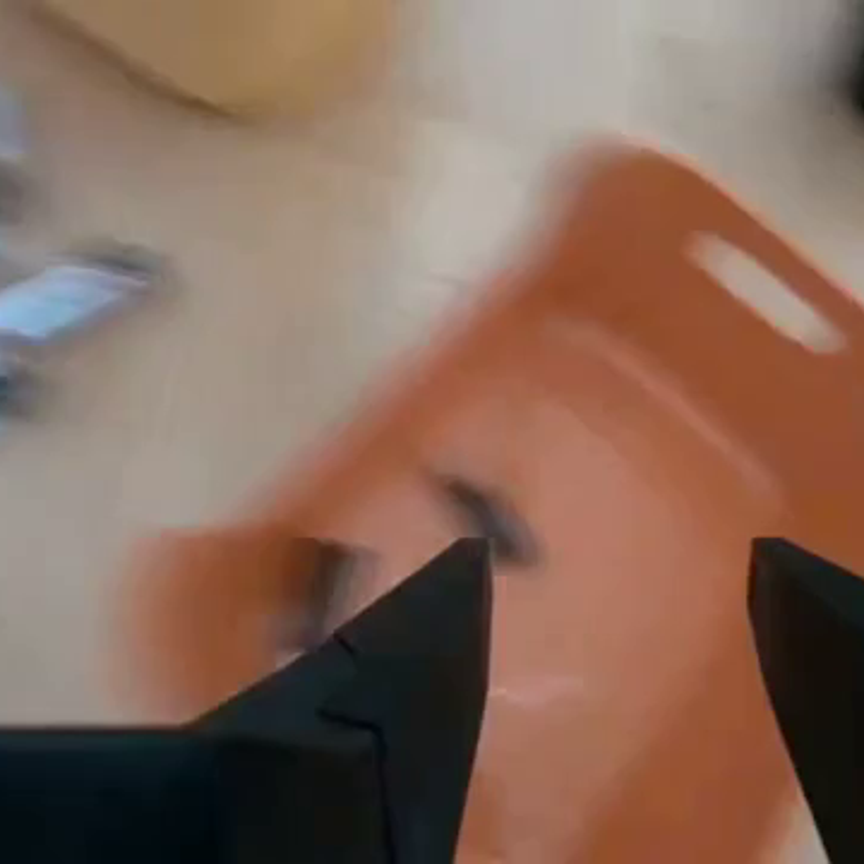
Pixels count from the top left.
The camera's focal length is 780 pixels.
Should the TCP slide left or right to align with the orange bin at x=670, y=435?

Right, that's it.

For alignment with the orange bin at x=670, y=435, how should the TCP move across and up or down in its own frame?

You'd move 3.4cm right and 4.3cm down.

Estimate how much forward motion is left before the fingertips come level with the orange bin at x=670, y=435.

Around 16.8cm forward.

